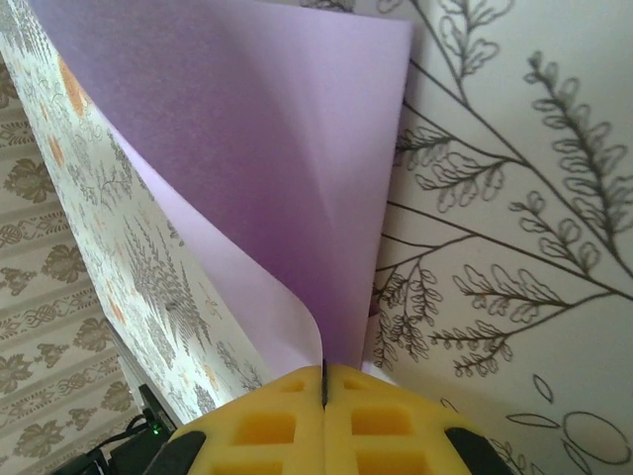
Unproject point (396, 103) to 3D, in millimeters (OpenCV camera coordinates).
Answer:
(13, -22, 64)

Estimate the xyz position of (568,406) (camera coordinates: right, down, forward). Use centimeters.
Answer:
(4.1, 2.8, 6.2)

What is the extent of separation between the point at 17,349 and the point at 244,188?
2.416 ft

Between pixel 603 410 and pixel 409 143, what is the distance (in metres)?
0.05

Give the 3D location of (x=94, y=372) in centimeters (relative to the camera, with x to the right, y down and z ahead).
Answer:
(-41.3, 24.8, 70.2)

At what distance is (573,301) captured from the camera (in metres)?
0.06

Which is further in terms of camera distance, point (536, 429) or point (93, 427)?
point (93, 427)

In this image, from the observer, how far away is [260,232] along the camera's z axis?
0.286ft

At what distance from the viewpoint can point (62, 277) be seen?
2.106 feet

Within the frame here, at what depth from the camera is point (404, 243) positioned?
0.255 ft

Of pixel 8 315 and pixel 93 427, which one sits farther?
pixel 93 427

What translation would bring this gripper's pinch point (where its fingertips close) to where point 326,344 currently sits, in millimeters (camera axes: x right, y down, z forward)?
(1, -10, 0)

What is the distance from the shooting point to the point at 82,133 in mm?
278

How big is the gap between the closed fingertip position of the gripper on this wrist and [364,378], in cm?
1.6

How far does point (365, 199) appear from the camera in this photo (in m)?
0.07

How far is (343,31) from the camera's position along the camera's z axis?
64mm

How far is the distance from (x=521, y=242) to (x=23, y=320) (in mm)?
766

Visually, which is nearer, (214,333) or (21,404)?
(214,333)

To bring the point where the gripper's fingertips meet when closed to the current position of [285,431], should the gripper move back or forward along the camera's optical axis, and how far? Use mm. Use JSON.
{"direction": "back", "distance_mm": 22}

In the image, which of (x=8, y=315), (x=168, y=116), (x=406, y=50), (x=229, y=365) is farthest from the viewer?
(x=8, y=315)

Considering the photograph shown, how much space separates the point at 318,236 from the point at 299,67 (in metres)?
0.03

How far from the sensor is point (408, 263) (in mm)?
79

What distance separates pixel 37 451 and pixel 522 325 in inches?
34.31

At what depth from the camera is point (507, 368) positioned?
0.226ft

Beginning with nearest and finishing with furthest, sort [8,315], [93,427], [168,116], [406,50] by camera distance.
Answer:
1. [406,50]
2. [168,116]
3. [8,315]
4. [93,427]

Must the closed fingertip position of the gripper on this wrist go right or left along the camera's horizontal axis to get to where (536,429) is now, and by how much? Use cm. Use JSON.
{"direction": "right", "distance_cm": 3.8}

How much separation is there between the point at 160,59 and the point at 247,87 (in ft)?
0.07
